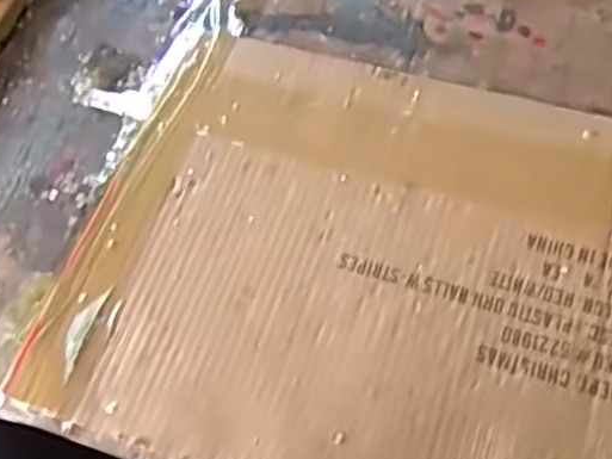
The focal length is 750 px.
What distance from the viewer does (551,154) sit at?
482 millimetres

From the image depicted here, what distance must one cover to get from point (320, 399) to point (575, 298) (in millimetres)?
160

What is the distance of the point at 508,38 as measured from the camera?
1.763 feet

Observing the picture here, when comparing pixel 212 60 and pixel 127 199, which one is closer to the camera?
pixel 127 199

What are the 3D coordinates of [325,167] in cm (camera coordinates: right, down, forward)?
(1.3, -4.1, 49.1)

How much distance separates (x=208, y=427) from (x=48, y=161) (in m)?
0.222

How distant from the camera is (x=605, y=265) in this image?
446mm

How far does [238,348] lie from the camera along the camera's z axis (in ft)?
1.445

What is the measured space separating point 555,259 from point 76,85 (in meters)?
0.354

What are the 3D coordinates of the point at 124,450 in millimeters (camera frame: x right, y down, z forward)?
(-102, 124, 422)

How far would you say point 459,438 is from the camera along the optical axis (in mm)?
408

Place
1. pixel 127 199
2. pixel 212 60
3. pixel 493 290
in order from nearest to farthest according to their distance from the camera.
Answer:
pixel 493 290 → pixel 127 199 → pixel 212 60

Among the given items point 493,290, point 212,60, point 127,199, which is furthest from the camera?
point 212,60

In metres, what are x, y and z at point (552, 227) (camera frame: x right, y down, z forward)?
(0.151, -0.001, 0.459)

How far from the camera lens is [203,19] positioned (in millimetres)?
563

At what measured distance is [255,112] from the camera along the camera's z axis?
516mm

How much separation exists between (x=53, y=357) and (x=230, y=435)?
11.9 centimetres

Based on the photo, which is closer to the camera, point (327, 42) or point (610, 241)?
point (610, 241)

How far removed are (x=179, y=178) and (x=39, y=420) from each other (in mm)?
171

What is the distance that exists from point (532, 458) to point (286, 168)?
0.230 meters

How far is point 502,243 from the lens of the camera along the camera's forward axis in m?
0.456

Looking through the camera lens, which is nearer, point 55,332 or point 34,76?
point 55,332

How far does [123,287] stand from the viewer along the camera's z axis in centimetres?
46.3
